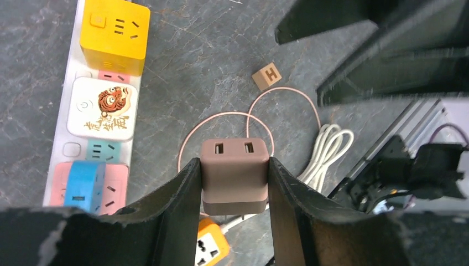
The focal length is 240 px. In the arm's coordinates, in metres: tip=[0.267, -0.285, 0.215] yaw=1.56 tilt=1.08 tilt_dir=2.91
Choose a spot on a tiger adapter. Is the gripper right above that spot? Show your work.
Tiger adapter: at (102, 108)
Going straight down, the gripper lands at: (235, 163)
Offset right in the picture ≈ -0.090 m
Offset up in the picture ≈ 0.055 m
Picture right, in the arm's axes = (cos(yaw), sin(yaw)) = (cos(1.56), sin(1.56)) = (0.011, 1.000)
Picture up, in the arm's axes = (-sin(yaw), cos(yaw)) = (-1.000, 0.011)
Move = offset right × picture right + offset up × picture up = -0.090 × (0.011, 1.000) + 0.055 × (-1.000, 0.011) = (-0.056, -0.089) m
New position = tip + move = (0.267, -0.285) + (-0.056, -0.089) = (0.211, -0.374) m
Length of the move = √((-0.056)² + (-0.089)²) = 0.105 m
Lined up (within 0.02 m)? 0.105 ≥ 0.02, so no
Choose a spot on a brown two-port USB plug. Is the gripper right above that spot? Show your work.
Brown two-port USB plug: at (234, 176)
Going straight down, the gripper lands at: (235, 163)
Offset right in the picture ≈ -0.005 m
Offset up in the picture ≈ -0.007 m
Picture right, in the arm's axes = (cos(yaw), sin(yaw)) = (cos(1.56), sin(1.56)) = (0.011, 1.000)
Picture up, in the arm's axes = (-sin(yaw), cos(yaw)) = (-1.000, 0.011)
Move = offset right × picture right + offset up × picture up = -0.005 × (0.011, 1.000) + (-0.007) × (-1.000, 0.011) = (0.007, -0.005) m
New position = tip + move = (0.267, -0.285) + (0.007, -0.005) = (0.274, -0.290) m
Length of the move = √(0.007² + (-0.005)²) = 0.009 m
Lined up (within 0.02 m)? 0.009 < 0.02, so yes
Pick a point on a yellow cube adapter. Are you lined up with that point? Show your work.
Yellow cube adapter: at (114, 36)
Going straight down, the gripper lands at: (235, 163)
Offset right in the picture ≈ -0.084 m
Offset up in the picture ≈ 0.128 m
Picture right, in the arm's axes = (cos(yaw), sin(yaw)) = (cos(1.56), sin(1.56)) = (0.011, 1.000)
Picture up, in the arm's axes = (-sin(yaw), cos(yaw)) = (-1.000, 0.011)
Move = offset right × picture right + offset up × picture up = -0.084 × (0.011, 1.000) + 0.128 × (-1.000, 0.011) = (-0.129, -0.083) m
New position = tip + move = (0.267, -0.285) + (-0.129, -0.083) = (0.138, -0.368) m
Length of the move = √((-0.129)² + (-0.083)²) = 0.153 m
Lined up (within 0.02 m)? 0.153 ≥ 0.02, so no
